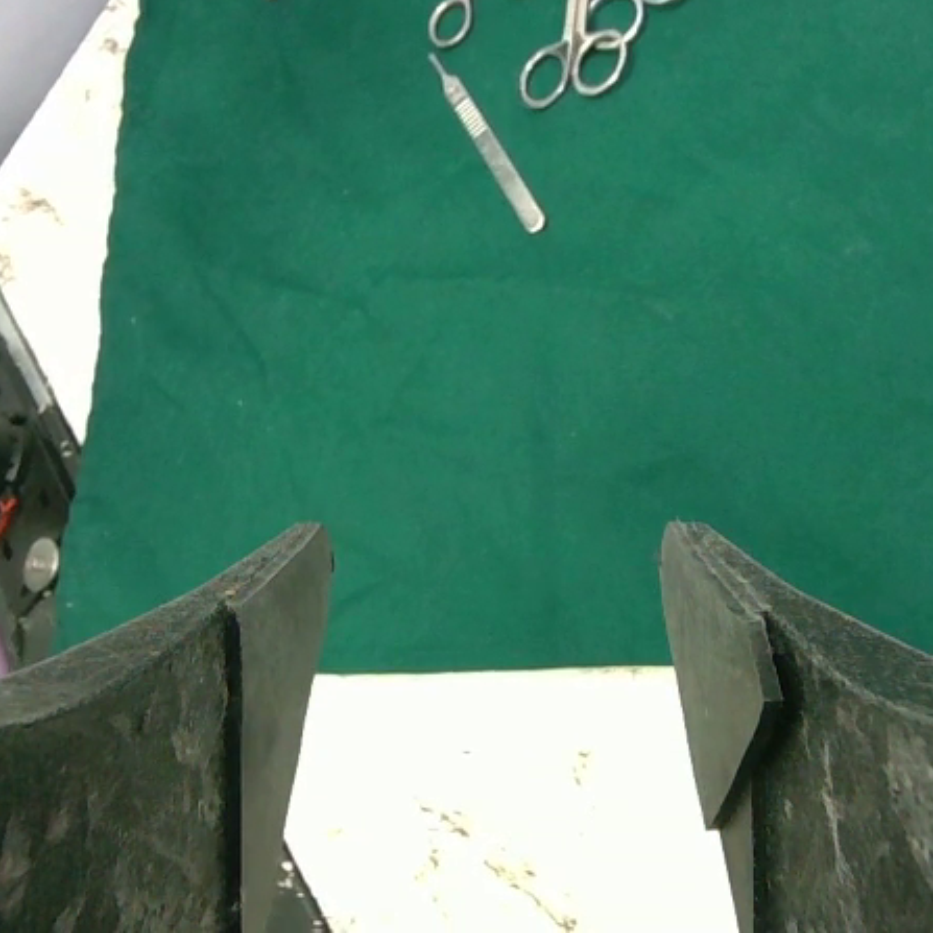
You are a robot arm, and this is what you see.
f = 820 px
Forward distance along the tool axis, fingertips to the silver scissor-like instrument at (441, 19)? Around 13.1 inches forward.
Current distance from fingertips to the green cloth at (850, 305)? Close to 6.9 inches.
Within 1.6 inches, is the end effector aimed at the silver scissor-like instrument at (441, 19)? No.
